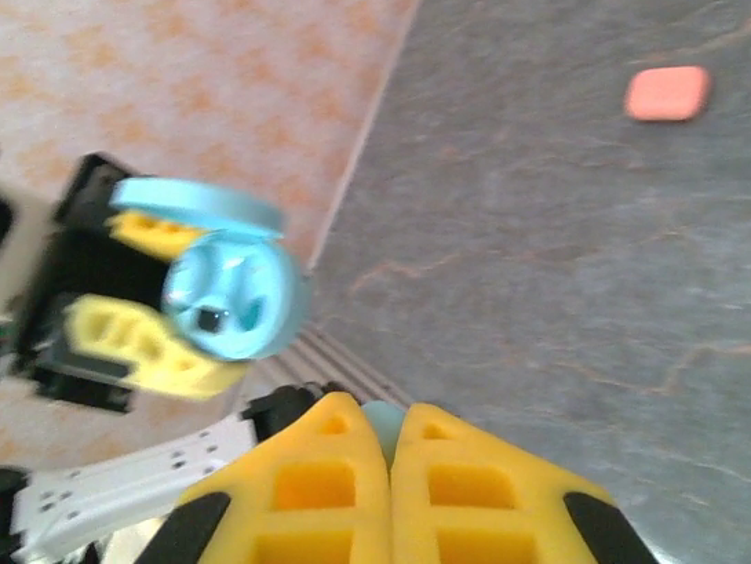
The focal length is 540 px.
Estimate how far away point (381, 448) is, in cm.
7.4
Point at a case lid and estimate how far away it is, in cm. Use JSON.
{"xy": [185, 202], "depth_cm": 14.8}
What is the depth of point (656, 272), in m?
0.425
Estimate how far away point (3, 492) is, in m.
0.433
